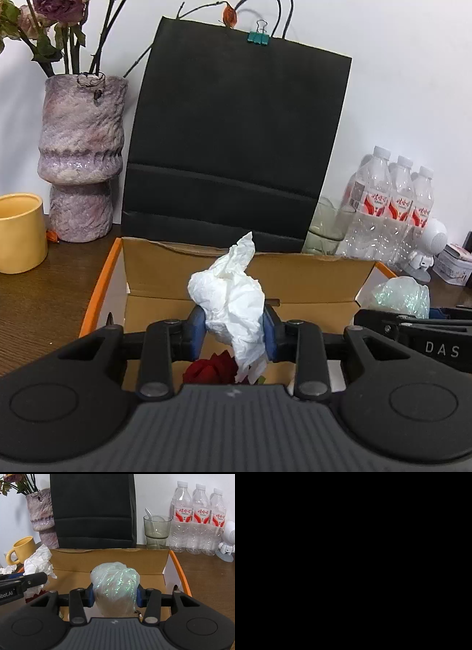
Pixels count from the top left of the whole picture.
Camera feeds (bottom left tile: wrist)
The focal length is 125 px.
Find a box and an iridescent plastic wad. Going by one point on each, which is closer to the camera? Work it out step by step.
Box: at (178, 567), depth: about 19.6 cm
Iridescent plastic wad: at (115, 581), depth: about 11.8 cm
Comparison: 11.8 < 19.6
Closer: iridescent plastic wad
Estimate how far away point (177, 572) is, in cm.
19.7
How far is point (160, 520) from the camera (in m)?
0.38
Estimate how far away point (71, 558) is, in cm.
30.3
